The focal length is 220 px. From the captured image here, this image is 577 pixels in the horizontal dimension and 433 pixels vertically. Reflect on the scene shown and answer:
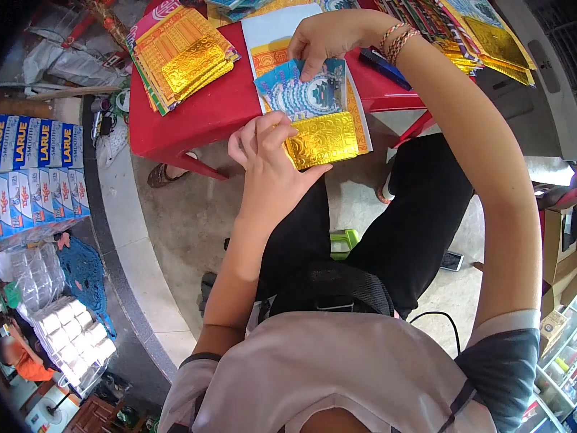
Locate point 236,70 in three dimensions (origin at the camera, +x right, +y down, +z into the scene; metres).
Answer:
(-0.081, -0.217, 0.272)

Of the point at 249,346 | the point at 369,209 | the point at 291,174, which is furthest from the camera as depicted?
the point at 369,209

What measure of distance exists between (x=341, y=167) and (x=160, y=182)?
0.706 meters

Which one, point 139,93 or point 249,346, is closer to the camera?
point 249,346

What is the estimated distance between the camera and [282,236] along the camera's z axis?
0.361 m

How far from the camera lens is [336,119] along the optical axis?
0.900ft

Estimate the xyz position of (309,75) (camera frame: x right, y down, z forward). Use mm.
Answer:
(23, -180, 242)

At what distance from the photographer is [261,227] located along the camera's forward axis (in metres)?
0.271

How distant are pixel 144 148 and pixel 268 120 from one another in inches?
9.00

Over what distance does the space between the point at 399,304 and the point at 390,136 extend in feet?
1.992

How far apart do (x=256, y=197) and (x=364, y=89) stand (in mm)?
214

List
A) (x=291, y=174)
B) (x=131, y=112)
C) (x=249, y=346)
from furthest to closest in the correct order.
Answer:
(x=131, y=112), (x=291, y=174), (x=249, y=346)

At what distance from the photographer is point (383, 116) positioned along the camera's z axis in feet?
2.403

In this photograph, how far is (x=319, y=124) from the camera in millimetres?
275

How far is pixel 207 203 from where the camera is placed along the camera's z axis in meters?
0.836

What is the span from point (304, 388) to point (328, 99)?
33.0cm

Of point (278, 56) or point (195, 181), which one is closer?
point (278, 56)

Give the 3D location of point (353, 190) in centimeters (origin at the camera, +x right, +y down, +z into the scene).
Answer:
(23.2, -9.4, 77.3)

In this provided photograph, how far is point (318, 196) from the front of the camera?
0.388m

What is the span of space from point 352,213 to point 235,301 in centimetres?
59.3

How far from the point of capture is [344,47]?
174mm

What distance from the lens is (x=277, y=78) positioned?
0.250 m
